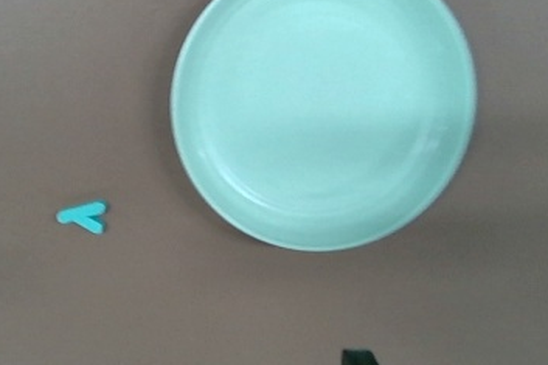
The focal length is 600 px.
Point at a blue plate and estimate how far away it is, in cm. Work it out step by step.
Location: (323, 93)
Edges: (171, 100), (475, 100)
Apparent span = 475 - 171 = 304 px
True span ≈ 19.9 cm
Distance = focal length × true span / apparent span = 600 × 19.9 / 304 = 39.3 cm
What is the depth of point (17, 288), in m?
0.448
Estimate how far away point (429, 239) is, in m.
0.438
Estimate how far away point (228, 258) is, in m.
0.442
